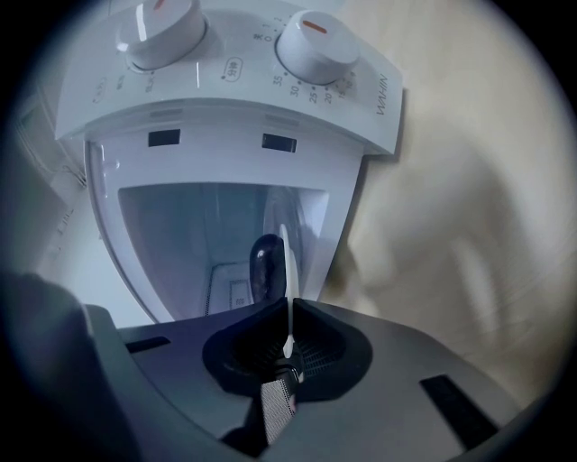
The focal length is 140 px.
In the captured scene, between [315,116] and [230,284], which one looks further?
[230,284]

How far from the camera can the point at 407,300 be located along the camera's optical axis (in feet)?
0.303

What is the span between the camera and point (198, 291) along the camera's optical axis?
0.847 feet

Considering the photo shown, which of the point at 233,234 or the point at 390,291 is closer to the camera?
the point at 390,291

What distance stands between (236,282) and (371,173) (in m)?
0.398

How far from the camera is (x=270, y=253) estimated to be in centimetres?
13.1

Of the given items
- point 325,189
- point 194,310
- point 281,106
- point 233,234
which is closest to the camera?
point 281,106

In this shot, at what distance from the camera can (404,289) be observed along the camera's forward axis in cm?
9.8

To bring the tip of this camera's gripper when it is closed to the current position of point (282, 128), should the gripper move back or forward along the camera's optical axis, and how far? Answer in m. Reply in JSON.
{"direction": "back", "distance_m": 0.028}

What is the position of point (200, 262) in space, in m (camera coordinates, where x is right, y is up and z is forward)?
(-0.225, -0.074, 0.298)

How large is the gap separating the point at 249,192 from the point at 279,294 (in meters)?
0.283

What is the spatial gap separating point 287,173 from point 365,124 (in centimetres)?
6.4

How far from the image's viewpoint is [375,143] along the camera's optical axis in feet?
0.258

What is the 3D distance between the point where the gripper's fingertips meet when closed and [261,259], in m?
0.043

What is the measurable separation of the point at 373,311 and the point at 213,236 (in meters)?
0.391

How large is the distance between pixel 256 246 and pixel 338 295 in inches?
5.55

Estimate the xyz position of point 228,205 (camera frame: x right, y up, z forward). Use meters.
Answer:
(-0.165, 0.072, 0.335)

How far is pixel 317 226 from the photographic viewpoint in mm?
147

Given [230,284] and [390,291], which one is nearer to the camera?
[390,291]

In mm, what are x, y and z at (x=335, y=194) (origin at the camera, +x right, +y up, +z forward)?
(43, 37, 124)

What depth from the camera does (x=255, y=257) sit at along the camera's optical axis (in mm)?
135

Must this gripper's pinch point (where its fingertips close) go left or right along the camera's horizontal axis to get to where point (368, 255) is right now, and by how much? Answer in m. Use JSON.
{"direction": "right", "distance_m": 0.093}

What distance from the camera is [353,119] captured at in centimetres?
6.4

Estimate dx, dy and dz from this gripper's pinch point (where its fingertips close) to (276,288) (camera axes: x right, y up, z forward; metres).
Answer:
(-0.009, -0.006, 0.031)

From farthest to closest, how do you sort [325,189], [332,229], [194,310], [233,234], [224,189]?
[233,234] → [224,189] → [194,310] → [332,229] → [325,189]

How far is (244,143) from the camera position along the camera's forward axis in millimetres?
77

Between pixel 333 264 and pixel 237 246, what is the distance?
0.301 metres
